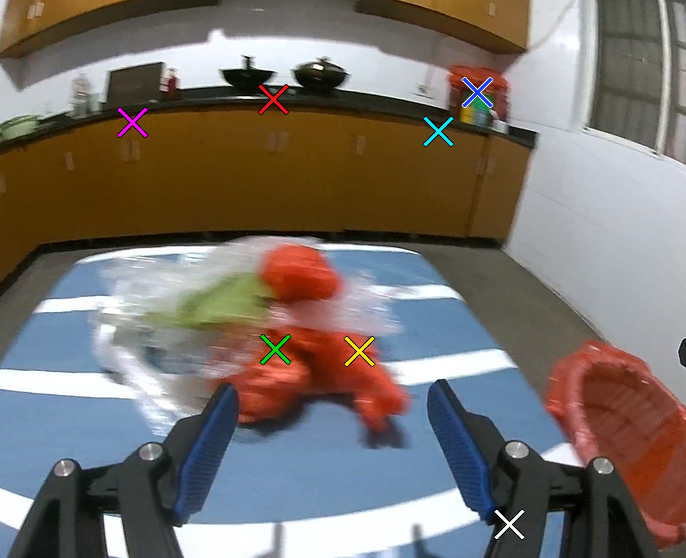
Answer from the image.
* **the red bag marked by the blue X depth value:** 1.81 m.
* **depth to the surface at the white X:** 0.04 m.
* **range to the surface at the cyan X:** 1.58 m.
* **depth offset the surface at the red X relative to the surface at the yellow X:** 1.13 m.
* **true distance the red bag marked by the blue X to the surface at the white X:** 2.37 m.
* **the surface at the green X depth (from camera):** 0.21 m.
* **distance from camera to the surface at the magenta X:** 1.20 m.
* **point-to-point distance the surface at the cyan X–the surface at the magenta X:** 1.57 m.
